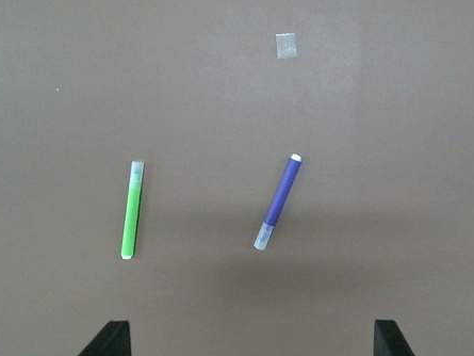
(1) Looking through the camera, which side of the purple pen at 279,198 does the green pen at 137,166 sit on, right or left?
Solution: left
(2) If the robot shifts sideways to the camera's right, does it go toward or away from the green pen at 137,166?
Solution: away from
